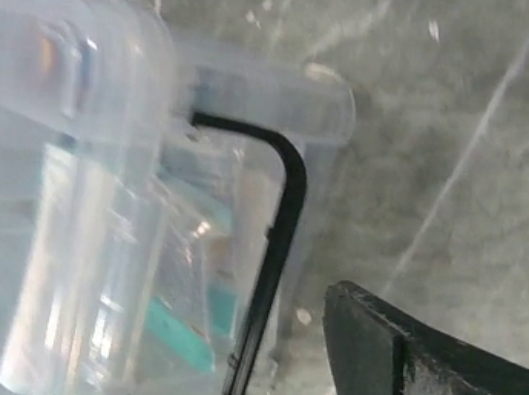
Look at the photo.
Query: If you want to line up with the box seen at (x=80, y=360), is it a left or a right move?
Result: left
